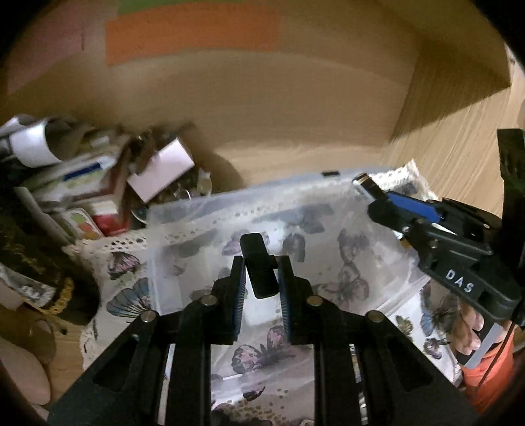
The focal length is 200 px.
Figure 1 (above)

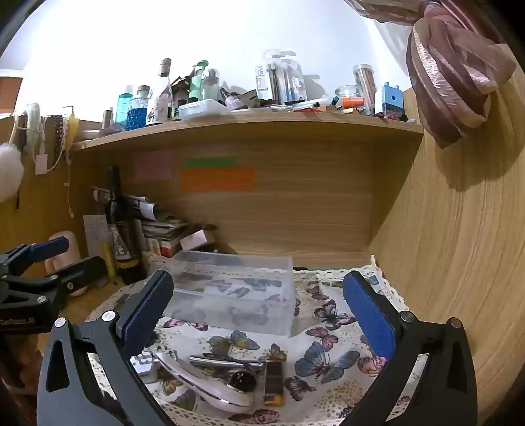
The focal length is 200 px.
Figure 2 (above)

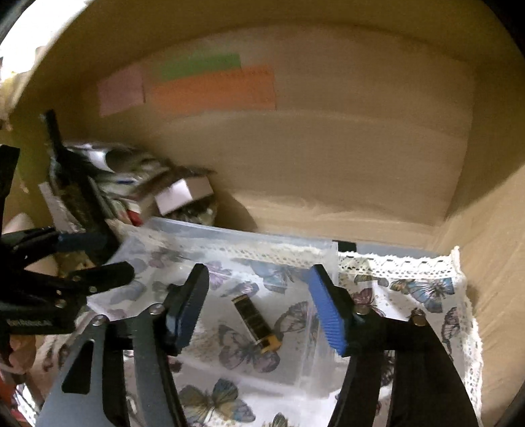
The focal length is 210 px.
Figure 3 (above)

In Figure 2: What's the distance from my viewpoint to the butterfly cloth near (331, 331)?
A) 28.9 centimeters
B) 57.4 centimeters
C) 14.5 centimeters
A)
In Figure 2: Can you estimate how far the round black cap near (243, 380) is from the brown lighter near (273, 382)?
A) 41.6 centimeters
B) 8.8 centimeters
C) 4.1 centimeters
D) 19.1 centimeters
C)
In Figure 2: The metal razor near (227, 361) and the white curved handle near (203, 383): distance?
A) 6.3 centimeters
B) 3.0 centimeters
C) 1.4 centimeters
A)
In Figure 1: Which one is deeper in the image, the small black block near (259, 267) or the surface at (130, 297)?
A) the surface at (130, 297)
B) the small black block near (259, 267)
A)
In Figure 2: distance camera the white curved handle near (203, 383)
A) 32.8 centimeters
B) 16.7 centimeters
B)
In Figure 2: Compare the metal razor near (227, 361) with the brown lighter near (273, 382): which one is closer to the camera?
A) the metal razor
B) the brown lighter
B)
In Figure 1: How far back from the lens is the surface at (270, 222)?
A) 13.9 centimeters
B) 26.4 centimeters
B)
